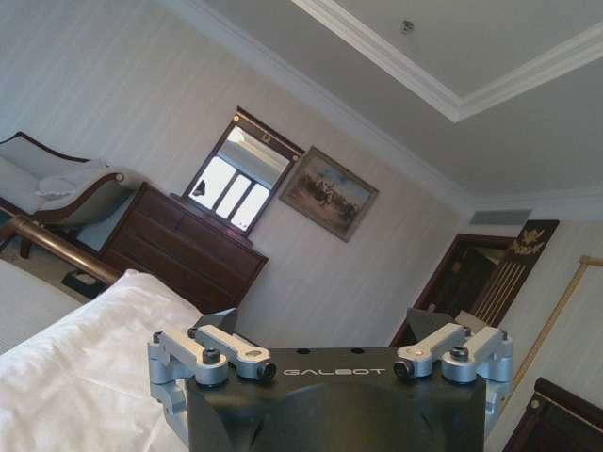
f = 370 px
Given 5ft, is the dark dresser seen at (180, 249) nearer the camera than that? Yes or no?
no
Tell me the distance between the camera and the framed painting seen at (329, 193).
approximately 11.7ft
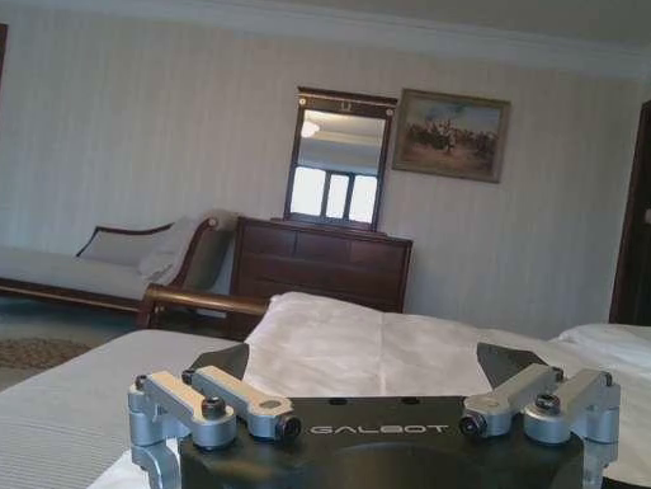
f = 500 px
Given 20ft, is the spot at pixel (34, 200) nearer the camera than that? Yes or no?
yes
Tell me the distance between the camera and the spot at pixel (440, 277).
approximately 12.0ft
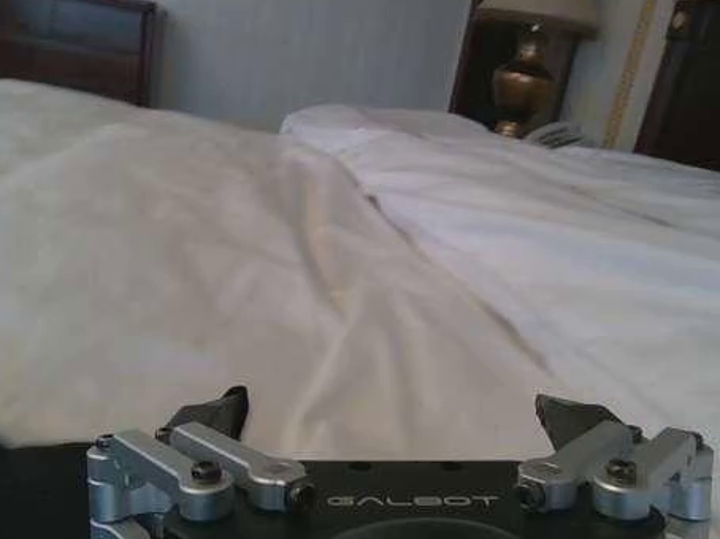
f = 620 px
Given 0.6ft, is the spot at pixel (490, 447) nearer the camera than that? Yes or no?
no
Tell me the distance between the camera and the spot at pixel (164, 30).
approximately 9.9ft
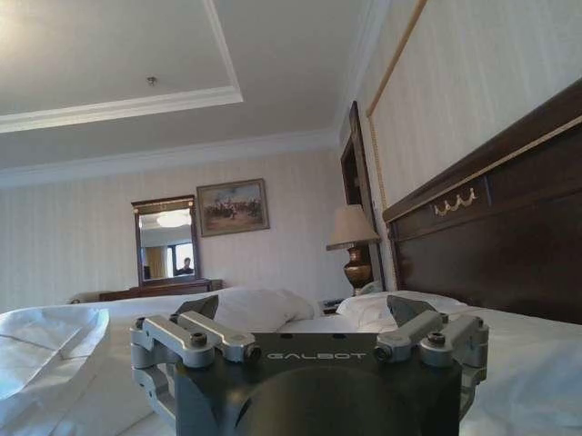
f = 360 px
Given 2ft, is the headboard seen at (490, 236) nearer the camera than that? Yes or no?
no
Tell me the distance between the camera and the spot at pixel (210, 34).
approximately 8.3ft
